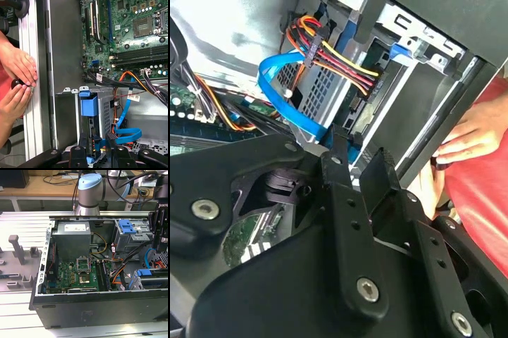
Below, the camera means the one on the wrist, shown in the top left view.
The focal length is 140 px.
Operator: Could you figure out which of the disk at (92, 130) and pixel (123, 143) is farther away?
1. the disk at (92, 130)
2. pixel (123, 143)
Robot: 1
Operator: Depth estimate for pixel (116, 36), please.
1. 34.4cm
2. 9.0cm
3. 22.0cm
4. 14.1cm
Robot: 1
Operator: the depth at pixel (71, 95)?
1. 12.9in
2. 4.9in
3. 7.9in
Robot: 1
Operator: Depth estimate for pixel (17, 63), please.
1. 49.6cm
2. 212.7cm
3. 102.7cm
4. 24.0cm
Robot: 1
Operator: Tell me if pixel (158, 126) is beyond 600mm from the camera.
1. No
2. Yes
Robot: 1
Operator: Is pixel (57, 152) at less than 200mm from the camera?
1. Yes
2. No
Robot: 1
